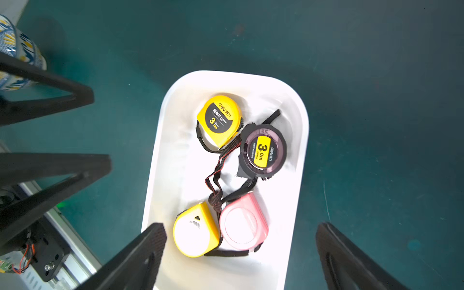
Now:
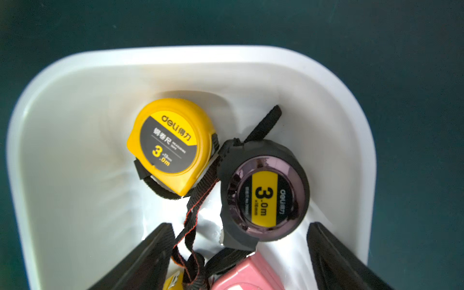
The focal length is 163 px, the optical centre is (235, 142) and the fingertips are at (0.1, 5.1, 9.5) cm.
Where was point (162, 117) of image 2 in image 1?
[219, 104]
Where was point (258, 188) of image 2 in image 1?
[260, 144]
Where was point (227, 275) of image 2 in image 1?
[234, 202]
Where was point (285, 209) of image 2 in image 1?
[272, 158]
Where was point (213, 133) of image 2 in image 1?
[241, 117]
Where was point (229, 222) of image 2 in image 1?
[242, 161]
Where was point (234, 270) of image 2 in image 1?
[239, 199]
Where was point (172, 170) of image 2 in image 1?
[217, 131]
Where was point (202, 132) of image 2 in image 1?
[236, 114]
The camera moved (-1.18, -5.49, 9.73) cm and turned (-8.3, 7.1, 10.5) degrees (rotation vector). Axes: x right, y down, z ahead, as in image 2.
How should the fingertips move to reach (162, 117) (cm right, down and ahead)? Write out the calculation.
Same point in image 1: (219, 104)
Lens distortion: small, but non-square pixels can throw off triangulation
Depth by eye ≈ 10.4 cm
Right of the camera = (x − centre x) × depth ÷ focal length = (162 − 235) × 10.4 ÷ 163 = -4.7 cm
Down from the camera = (y − centre y) × depth ÷ focal length = (117 − 142) × 10.4 ÷ 163 = -1.6 cm
From the fingertips = (right, down, depth) − fingertips = (-4.7, -1.6, 10.4) − (0.1, 5.1, 9.5) = (-4.8, -6.7, 0.9) cm
Between the fingers? no
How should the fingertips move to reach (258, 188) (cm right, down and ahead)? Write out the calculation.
Same point in image 1: (260, 144)
Lens distortion: small
Corrected for the turn = (260, 144) rotated by (8.3, -7.1, -10.5) degrees = (238, 118)
Parallax in y = 118 − 188 = -70 px
Pixels from centre = 118 − 142 = -24 px
Depth = (focal length × move down − pixels from centre × move ahead) ÷ parallax = (163 × (-5.49) − (-24) × 9.73) ÷ (-70) = (-894.87 − (-233.52)) ÷ (-70) = -661.35 ÷ (-70) = 9.4 cm
Right of the camera ≈ 1.3 cm
Down from the camera ≈ 2.5 cm
From the fingertips = (right, down, depth) − fingertips = (1.3, 2.5, 9.4) − (0.1, 5.1, 9.5) = (1.2, -2.6, -0.1) cm
Between the fingers? no
